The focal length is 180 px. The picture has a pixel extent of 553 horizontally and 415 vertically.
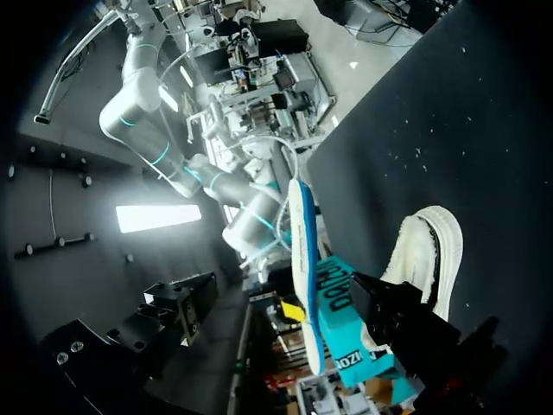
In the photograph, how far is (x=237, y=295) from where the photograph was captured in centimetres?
504.3

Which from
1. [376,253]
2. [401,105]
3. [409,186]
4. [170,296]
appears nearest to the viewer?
[170,296]

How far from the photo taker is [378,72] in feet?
2.605

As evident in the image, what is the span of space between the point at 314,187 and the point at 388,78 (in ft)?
1.809

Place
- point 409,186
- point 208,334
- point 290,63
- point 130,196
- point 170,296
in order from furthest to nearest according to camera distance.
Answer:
1. point 208,334
2. point 130,196
3. point 290,63
4. point 409,186
5. point 170,296

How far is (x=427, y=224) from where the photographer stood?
141 millimetres

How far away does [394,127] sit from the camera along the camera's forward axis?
186mm

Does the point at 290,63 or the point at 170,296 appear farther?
the point at 290,63

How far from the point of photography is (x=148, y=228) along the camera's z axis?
1878 mm

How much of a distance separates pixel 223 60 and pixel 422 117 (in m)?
2.186

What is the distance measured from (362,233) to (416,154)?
262 millimetres

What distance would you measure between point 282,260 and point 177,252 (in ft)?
12.207

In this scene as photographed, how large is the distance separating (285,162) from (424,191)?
1.171m

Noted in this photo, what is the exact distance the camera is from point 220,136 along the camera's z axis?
4.179ft

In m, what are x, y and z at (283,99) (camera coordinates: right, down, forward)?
(0.026, -1.441, 2.021)

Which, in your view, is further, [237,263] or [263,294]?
[237,263]

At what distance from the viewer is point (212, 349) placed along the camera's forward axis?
2.570 meters

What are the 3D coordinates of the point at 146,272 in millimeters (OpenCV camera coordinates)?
(-2138, 949, 2190)

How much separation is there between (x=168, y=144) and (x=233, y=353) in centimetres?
401.2

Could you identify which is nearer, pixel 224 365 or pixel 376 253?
pixel 376 253

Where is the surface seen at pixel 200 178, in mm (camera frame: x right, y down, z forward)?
(-286, -121, 596)

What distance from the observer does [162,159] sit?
1.581ft

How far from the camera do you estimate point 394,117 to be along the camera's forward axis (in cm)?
17.7
